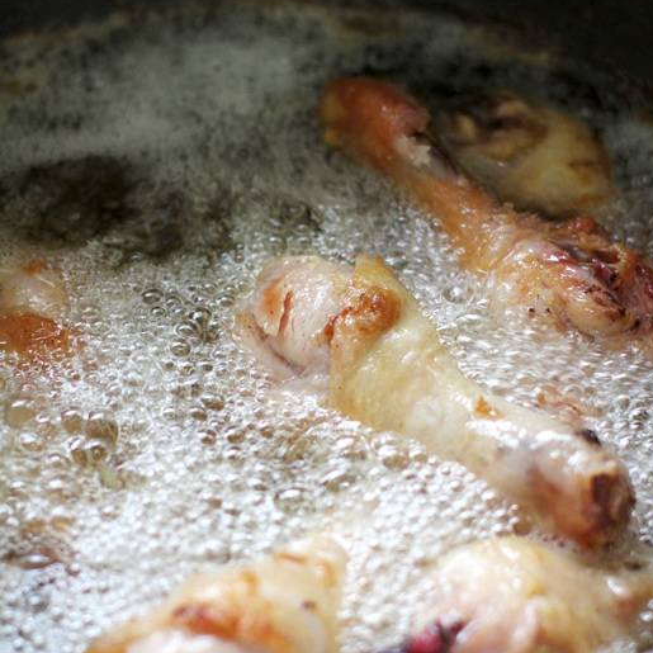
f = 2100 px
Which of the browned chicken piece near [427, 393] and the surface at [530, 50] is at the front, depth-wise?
The browned chicken piece near [427, 393]
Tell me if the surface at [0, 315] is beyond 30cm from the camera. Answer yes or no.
Yes
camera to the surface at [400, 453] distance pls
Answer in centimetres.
50.3cm
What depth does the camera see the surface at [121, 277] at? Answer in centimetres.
56.3cm
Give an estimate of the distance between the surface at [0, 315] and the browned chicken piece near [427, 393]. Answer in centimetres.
11.6cm
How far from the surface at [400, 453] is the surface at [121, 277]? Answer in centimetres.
10.5cm
